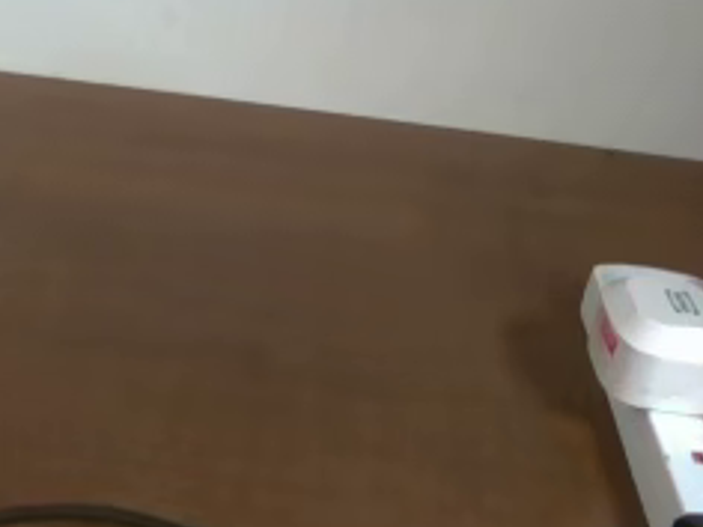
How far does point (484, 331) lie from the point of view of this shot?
44.7 centimetres

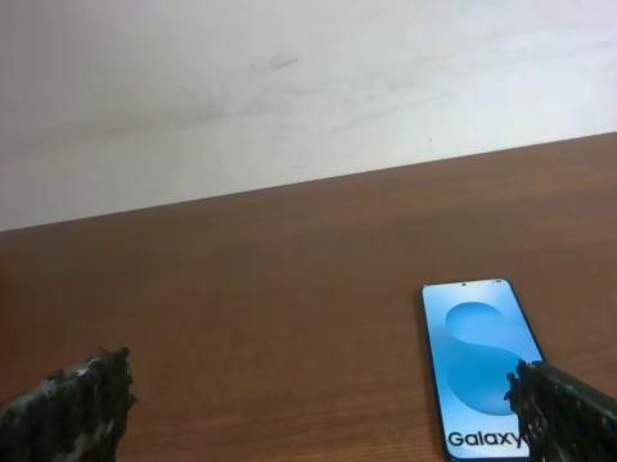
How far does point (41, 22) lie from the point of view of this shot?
54.0 centimetres

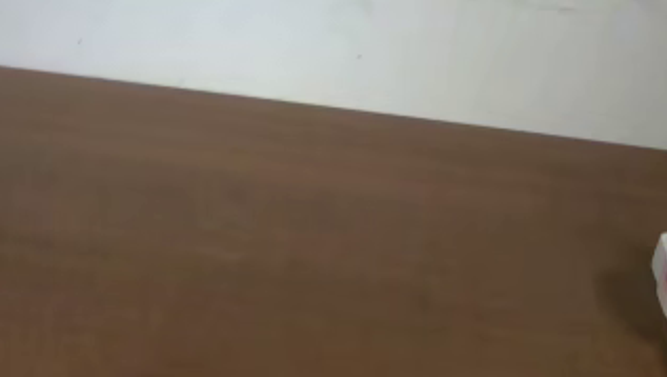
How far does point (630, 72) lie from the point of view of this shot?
56.4 centimetres

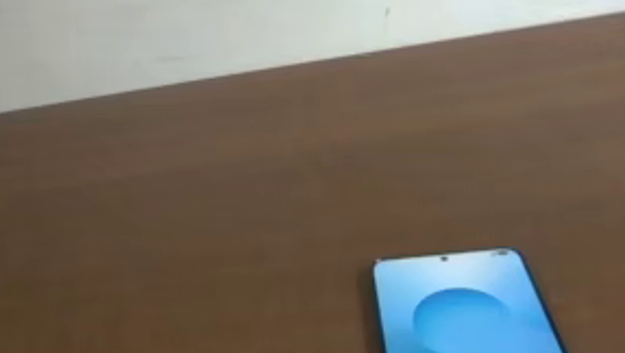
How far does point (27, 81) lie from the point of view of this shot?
60.3 centimetres

